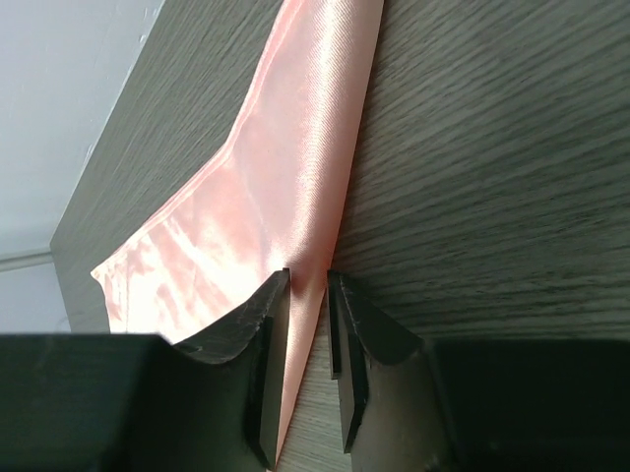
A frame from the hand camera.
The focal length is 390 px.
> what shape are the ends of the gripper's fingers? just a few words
narrow and tapered
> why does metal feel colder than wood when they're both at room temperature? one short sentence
metal conducts heat away from your skin faster than wood does.
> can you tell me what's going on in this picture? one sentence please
a black two-fingered gripper is over a pale pink piece of cloth lying on a dark grey surface with a wood-like grain.
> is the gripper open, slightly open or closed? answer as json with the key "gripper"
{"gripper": "slightly open"}
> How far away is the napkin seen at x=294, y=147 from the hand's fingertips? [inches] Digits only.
2.0
